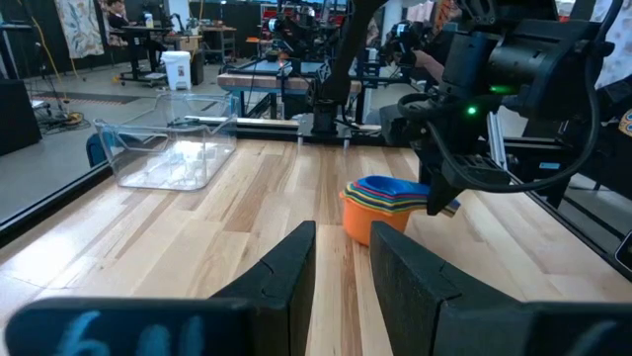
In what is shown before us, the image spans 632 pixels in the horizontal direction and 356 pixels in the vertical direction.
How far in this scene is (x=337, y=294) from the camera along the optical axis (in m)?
0.33

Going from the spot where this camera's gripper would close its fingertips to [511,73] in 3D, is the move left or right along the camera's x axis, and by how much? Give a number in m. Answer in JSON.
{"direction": "right", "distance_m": 0.153}

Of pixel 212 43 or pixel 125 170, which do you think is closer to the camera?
pixel 125 170

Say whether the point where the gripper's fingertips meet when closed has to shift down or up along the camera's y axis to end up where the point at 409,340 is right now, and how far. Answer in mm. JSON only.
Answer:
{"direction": "down", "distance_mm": 18}

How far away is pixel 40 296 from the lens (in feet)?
1.00

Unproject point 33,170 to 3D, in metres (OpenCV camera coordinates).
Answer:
(-2.146, -0.073, 2.381)

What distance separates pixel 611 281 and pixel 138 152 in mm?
645

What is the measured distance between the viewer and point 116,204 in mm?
465

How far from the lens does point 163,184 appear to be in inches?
20.19

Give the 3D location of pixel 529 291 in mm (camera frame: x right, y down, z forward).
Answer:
(229, 120, 342)

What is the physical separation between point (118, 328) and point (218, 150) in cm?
58.6

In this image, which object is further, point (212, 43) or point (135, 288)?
point (212, 43)

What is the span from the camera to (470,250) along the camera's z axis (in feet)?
1.32

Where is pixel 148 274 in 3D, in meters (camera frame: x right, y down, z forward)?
(-0.181, 0.100, 0.339)

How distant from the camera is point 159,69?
4.73m

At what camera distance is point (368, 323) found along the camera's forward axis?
0.29 m

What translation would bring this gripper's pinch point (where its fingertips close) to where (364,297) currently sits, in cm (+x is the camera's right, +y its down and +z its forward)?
(3.8, 10.0, 21.6)

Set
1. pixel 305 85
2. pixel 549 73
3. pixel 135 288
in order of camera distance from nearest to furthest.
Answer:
pixel 549 73
pixel 135 288
pixel 305 85

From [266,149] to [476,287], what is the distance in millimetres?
659

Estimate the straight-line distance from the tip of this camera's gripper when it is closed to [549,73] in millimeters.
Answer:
231

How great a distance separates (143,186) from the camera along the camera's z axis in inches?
20.24

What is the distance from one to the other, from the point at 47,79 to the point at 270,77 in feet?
11.11

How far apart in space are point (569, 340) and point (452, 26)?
0.37m

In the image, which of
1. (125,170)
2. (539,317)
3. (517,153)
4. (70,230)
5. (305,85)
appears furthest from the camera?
(305,85)

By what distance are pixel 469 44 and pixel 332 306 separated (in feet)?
0.94

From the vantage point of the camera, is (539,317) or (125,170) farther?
(125,170)

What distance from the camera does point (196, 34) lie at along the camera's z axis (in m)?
4.37
